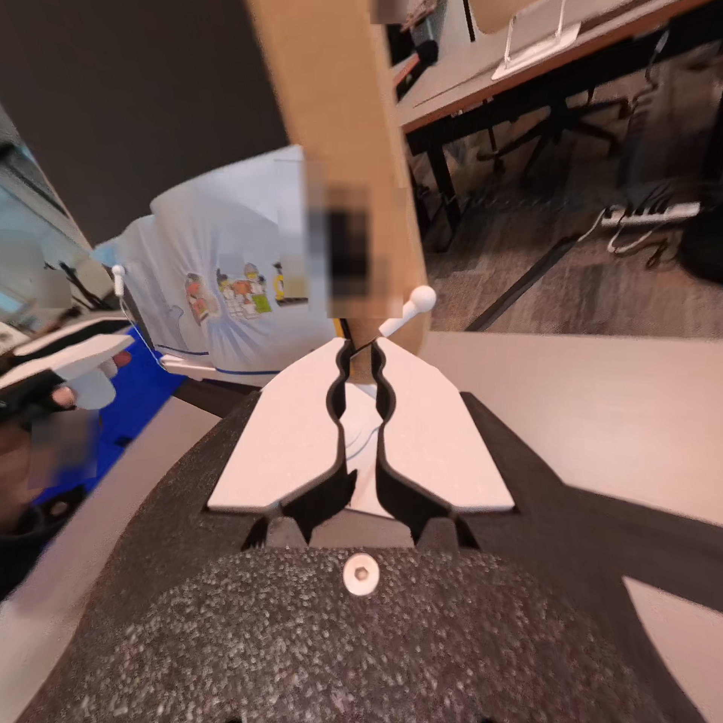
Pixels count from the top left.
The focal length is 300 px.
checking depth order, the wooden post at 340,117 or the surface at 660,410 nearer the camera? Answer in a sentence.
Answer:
In the comparison between the wooden post at 340,117 and the surface at 660,410, the closer to the camera is the wooden post at 340,117.
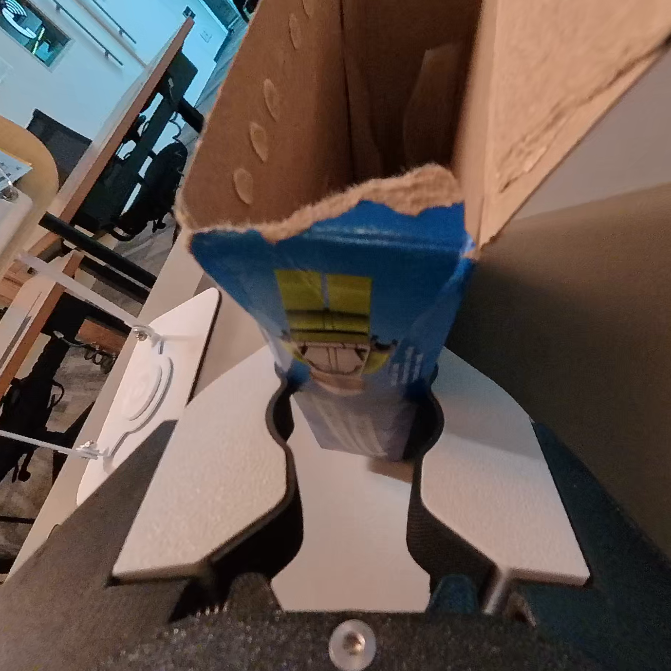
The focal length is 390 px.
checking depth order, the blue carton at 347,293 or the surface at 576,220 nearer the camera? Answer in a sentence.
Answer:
In the comparison between the blue carton at 347,293 and the surface at 576,220, the closer to the camera is the blue carton at 347,293.
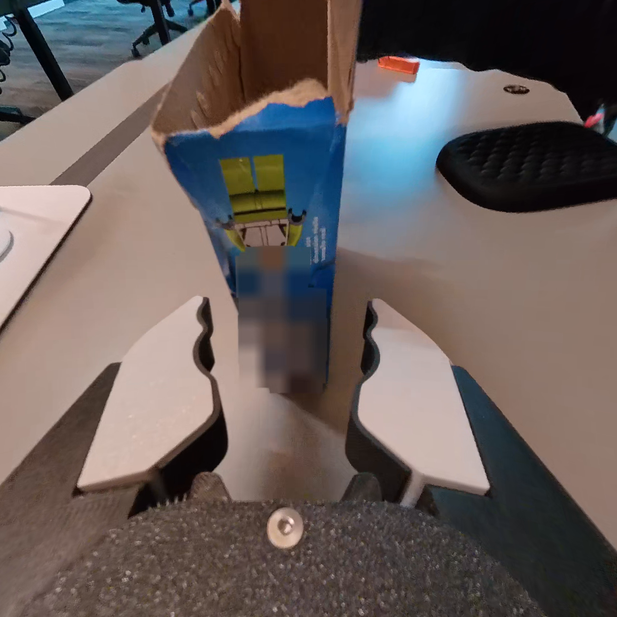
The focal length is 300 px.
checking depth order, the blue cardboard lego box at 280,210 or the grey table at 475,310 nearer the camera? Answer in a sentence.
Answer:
In the comparison between the blue cardboard lego box at 280,210 and the grey table at 475,310, the closer to the camera is the blue cardboard lego box.
